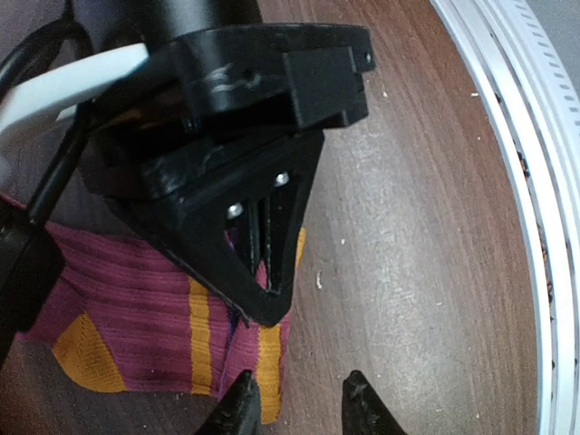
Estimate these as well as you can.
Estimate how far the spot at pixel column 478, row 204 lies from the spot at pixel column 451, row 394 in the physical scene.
112 millimetres
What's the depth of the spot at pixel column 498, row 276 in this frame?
153 millimetres
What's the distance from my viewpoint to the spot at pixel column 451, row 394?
143 millimetres
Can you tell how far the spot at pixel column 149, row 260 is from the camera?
132 millimetres
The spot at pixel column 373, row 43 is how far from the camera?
166 millimetres
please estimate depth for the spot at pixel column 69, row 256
127 millimetres
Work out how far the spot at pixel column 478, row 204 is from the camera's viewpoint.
157 millimetres
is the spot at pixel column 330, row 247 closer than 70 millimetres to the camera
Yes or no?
no
